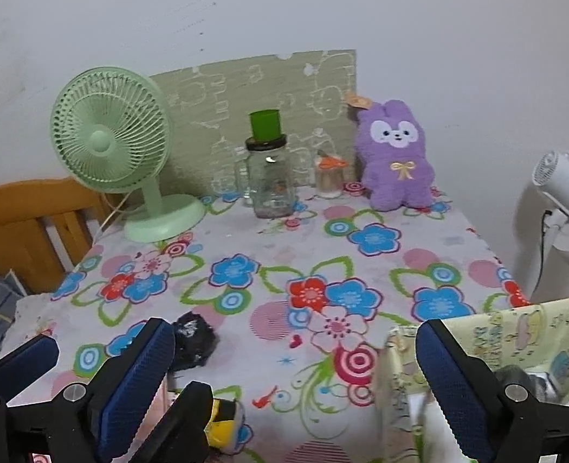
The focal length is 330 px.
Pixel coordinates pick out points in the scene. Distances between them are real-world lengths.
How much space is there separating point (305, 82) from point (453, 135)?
1.116 feet

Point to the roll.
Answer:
(222, 425)

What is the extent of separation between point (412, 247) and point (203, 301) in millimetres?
306

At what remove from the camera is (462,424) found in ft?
0.23

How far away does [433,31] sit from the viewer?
53.8 cm

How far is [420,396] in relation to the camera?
249mm

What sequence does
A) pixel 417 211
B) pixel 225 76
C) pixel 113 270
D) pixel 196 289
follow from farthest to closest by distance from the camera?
1. pixel 225 76
2. pixel 417 211
3. pixel 113 270
4. pixel 196 289

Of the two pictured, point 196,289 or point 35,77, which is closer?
point 196,289

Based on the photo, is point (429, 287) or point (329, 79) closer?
point (429, 287)

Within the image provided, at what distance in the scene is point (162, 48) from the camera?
1.879ft

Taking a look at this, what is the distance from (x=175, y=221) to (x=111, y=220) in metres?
0.23

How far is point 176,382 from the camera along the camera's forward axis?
0.31 m

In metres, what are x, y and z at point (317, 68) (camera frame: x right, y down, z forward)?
(0.062, -0.318, 0.595)

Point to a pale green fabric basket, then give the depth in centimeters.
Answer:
(514, 333), 21.5 centimeters

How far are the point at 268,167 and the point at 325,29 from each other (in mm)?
300

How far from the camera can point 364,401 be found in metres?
0.27

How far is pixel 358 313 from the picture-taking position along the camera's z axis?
1.221 feet

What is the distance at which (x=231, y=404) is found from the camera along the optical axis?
263mm

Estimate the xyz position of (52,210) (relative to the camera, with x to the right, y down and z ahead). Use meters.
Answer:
(-0.601, -0.055, 0.715)
